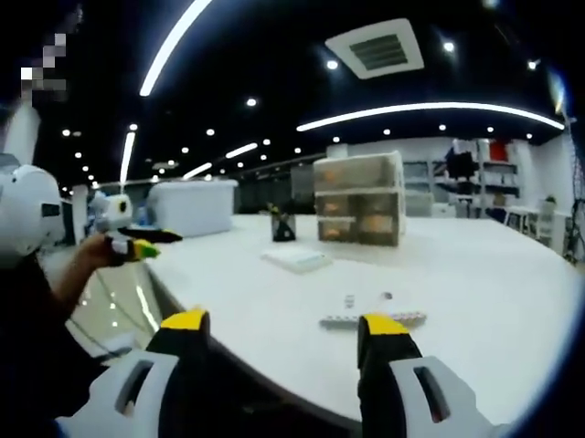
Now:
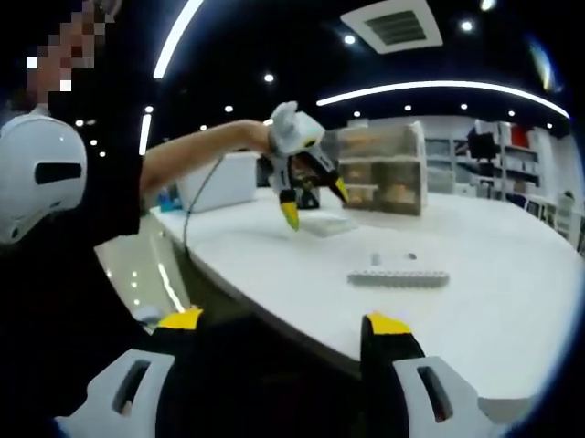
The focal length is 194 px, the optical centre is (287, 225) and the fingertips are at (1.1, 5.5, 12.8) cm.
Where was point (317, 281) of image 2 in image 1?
[288, 326]
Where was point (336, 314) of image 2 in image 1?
[309, 360]
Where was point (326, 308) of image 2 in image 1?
[297, 356]
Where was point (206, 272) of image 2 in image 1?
[177, 308]
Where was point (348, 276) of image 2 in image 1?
[320, 322]
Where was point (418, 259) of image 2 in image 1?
[393, 299]
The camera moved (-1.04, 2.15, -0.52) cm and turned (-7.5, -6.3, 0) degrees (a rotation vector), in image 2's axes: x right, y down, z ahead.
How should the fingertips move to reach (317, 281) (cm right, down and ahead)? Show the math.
Match in image 1: (288, 326)
Lens distortion: too large to triangulate
Depth by eye ≈ 20.3 cm
Right of the camera ≈ 3.3 cm
Down from the camera ≈ 6.1 cm
From the fingertips = (right, down, depth) - fingertips = (3.3, 6.1, 20.3) - (1.1, 5.5, 12.8) = (2.2, 0.6, 7.5) cm
If I closed now, would that point be between the fingertips? no
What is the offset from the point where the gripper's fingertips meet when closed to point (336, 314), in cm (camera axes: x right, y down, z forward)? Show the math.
Match in image 1: (309, 360)
Lens distortion: too large to triangulate
Depth by eye ≈ 14.7 cm
Right of the camera ≈ 4.2 cm
Down from the camera ≈ 7.5 cm
From the fingertips = (right, down, depth) - fingertips = (4.2, 7.5, 14.7) - (1.1, 5.5, 12.8) = (3.1, 2.0, 1.9) cm
If I closed now, would that point be between the fingertips? no
